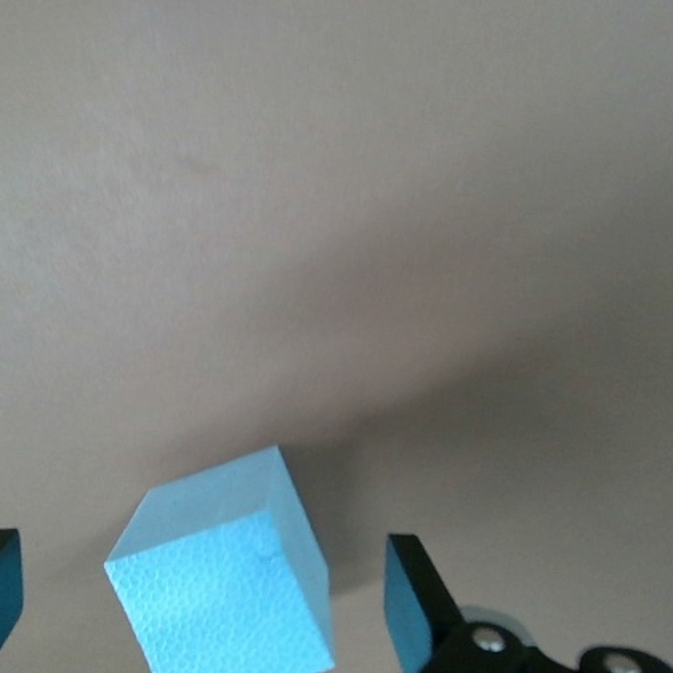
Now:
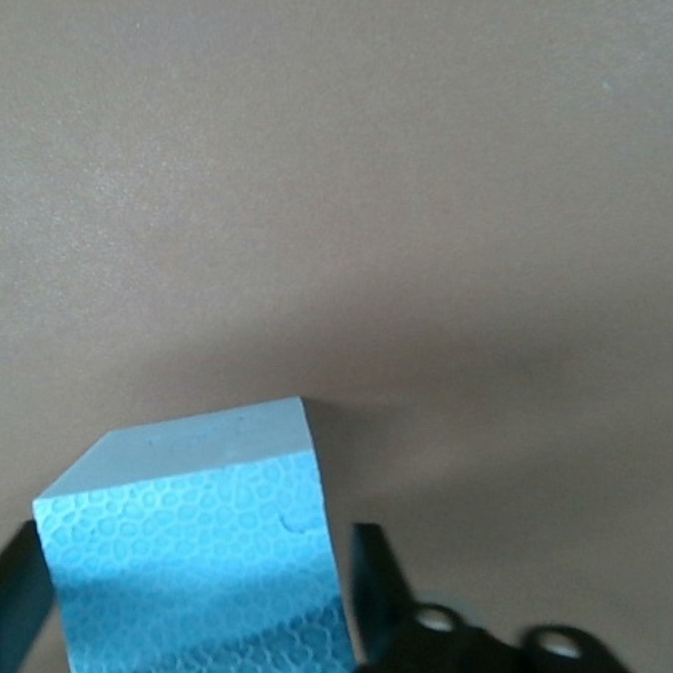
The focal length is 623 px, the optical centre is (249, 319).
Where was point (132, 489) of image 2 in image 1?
[161, 548]
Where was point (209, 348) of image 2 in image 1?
[208, 421]
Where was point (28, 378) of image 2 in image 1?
[86, 462]
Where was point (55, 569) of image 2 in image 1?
[125, 604]
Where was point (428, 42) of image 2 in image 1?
[325, 173]
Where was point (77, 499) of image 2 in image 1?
[130, 559]
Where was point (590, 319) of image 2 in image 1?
[483, 355]
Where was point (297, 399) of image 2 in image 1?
[275, 448]
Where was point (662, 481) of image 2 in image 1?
[557, 463]
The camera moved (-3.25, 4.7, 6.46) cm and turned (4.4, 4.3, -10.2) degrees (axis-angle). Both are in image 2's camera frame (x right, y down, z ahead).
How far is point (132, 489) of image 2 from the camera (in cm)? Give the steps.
Match in image 1: (161, 548)
Lens distortion: small
Without the rotation = (161, 548) rotated by (-4.4, -4.3, 10.2) degrees = (64, 583)
Shift in y = 583 - 489 = 94 px
Pixels from centre = 583 - 319 = 264 px
Depth = (focal length × move down - pixels from centre × move ahead) / shift = (623 × 4.7 - 264 × 6.46) / 94 = (2928.1 - 1705.44) / 94 = 1222.66 / 94 = 13.0 cm
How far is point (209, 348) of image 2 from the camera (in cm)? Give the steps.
Match in image 1: (208, 421)
Lens distortion: small
Without the rotation = (208, 421) rotated by (-4.4, -4.3, 10.2) degrees = (138, 458)
Shift in y = 458 - 348 = 110 px
Pixels from centre = 458 - 319 = 139 px
Depth = (focal length × move down - pixels from centre × move ahead) / shift = (623 × 4.7 - 139 × 6.46) / 110 = (2928.1 - 897.94) / 110 = 2030.16 / 110 = 18.5 cm
